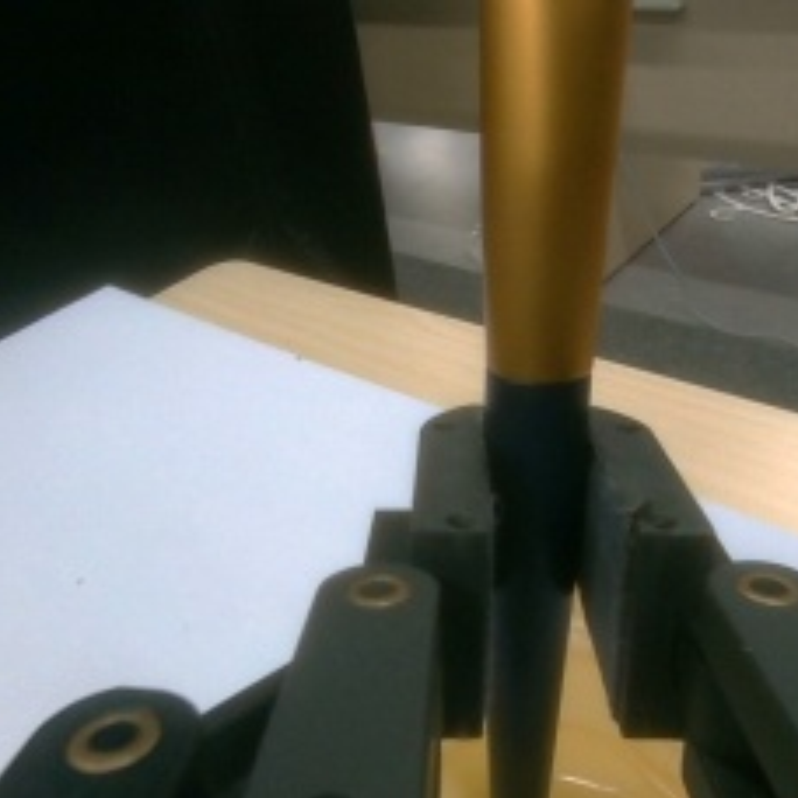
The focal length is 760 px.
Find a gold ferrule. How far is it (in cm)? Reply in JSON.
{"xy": [554, 43], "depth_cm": 6.5}
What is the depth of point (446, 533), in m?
0.07
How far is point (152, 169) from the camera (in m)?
1.04
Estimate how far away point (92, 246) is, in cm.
98.4
